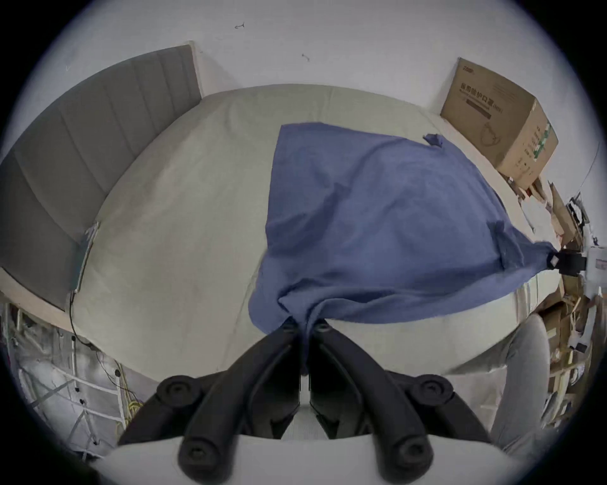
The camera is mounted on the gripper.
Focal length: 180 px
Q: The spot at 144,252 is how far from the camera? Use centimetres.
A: 20.1 centimetres
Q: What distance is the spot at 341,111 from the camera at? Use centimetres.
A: 47.0 centimetres
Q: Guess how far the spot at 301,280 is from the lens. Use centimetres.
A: 18.8 centimetres
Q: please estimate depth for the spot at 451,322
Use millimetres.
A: 174 millimetres
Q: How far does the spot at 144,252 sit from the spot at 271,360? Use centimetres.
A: 26.6 centimetres
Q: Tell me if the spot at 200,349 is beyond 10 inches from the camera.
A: no
